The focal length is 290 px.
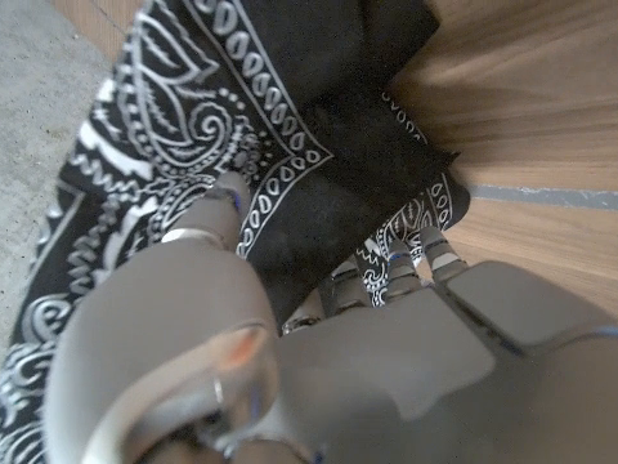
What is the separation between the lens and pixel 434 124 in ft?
0.747

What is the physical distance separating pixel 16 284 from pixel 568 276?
0.964m

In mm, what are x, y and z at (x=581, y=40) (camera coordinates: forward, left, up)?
(134, -127, 82)

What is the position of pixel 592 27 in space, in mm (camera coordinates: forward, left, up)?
(128, -126, 83)

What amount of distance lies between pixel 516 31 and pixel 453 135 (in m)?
0.081

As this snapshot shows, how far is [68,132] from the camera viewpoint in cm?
65.3

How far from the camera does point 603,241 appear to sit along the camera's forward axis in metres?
0.217

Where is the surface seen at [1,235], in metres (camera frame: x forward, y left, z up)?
(0.617, 0.651, -0.007)

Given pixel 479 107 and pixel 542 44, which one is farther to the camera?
pixel 479 107

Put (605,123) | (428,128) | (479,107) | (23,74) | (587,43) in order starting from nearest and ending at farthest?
(587,43) → (605,123) → (479,107) → (428,128) → (23,74)

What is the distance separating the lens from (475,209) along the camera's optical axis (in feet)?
0.919

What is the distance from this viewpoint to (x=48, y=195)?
645mm

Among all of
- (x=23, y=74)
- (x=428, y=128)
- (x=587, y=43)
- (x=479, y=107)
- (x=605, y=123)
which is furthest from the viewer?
(x=23, y=74)

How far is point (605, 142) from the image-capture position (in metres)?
0.161

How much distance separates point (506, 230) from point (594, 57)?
0.169 meters

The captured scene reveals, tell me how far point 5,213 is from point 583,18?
0.909 metres

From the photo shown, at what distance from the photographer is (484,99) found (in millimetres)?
186

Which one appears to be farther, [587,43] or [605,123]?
[605,123]

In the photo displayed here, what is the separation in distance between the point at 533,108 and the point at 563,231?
0.387 ft

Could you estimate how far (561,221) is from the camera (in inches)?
8.86

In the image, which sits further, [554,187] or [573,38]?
[554,187]

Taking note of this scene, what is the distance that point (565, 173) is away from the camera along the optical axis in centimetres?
19.1
